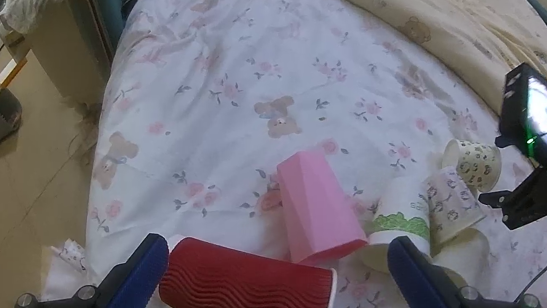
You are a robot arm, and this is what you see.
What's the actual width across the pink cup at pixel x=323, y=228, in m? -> around 0.055 metres
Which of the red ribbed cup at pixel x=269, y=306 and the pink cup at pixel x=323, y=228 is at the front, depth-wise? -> the red ribbed cup
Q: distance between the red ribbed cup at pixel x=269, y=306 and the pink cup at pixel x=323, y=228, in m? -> around 0.074 metres
